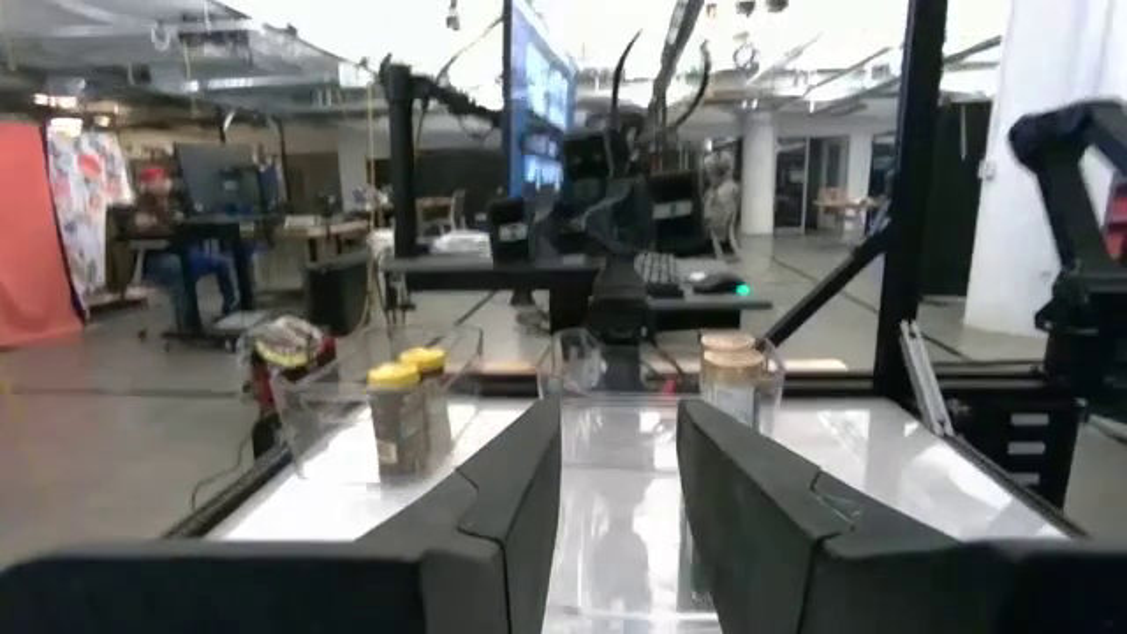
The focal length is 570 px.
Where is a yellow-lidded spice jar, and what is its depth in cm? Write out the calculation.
Pixel: (393, 377)
Edge pixels: (393, 364), (406, 474)
Apparent span = √((406 - 393)² + (474 - 364)²) = 111 px
True span ≈ 11.4 cm
Depth = focal length × true span / apparent span = 570 × 11.4 / 111 = 58.5 cm
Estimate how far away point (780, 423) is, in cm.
69.2
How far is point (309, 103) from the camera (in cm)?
497.0
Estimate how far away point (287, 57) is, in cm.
479.4
